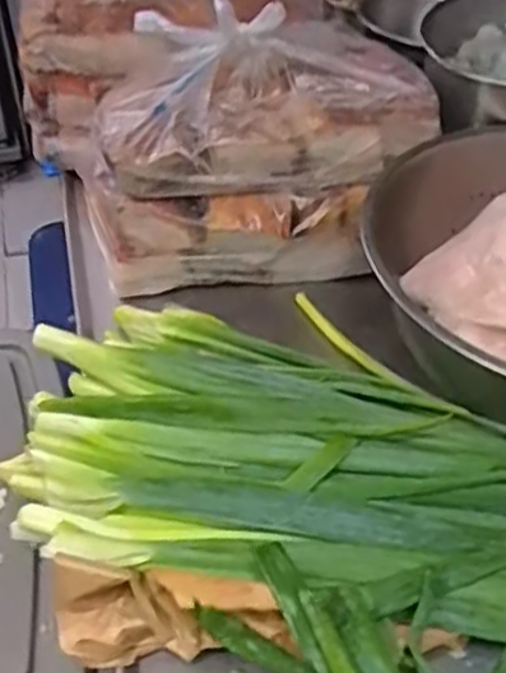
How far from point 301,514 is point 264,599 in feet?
0.25

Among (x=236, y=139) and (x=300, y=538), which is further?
(x=236, y=139)

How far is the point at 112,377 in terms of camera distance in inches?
23.31

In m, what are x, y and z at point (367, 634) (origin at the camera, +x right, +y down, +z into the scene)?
(0.062, 0.161, 0.443)

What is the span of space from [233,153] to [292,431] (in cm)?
24.6

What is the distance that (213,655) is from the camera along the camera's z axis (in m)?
0.51

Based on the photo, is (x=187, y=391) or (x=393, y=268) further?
(x=393, y=268)

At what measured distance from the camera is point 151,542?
520mm

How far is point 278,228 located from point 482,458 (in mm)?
263

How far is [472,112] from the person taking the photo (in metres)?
0.76

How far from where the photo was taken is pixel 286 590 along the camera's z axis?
47.1 cm

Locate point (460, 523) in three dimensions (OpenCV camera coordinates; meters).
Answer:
(0.132, 0.119, 0.525)

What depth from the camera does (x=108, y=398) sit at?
58.4cm

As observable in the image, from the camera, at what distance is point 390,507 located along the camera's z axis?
0.53 metres

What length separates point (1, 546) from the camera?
0.75 meters

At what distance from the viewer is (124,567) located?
0.51 metres

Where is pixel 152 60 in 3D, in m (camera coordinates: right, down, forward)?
(-0.091, -0.250, 0.783)

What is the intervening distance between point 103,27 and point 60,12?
0.06 m

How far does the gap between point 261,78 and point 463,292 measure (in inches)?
10.25

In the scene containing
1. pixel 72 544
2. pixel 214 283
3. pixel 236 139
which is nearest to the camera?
pixel 72 544

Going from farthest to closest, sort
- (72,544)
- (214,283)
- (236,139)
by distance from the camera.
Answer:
(214,283) → (236,139) → (72,544)

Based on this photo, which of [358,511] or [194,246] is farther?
[194,246]

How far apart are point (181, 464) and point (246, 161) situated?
0.855ft
